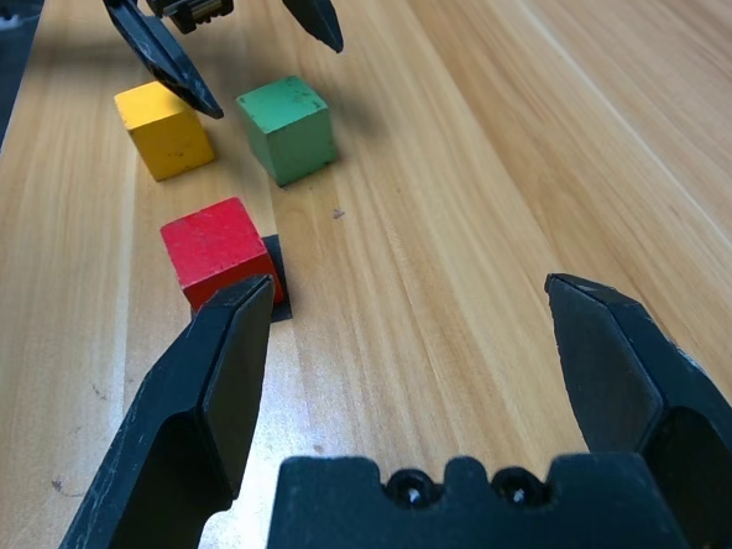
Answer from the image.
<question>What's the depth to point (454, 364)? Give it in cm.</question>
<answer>21.9 cm</answer>
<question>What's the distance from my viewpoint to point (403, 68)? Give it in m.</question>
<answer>0.356 m</answer>
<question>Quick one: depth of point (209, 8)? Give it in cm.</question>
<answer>28.3 cm</answer>
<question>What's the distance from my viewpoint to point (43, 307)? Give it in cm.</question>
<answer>24.4 cm</answer>
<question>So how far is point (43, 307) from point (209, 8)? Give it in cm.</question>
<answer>19.3 cm</answer>
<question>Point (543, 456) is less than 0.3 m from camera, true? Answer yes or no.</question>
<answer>yes</answer>
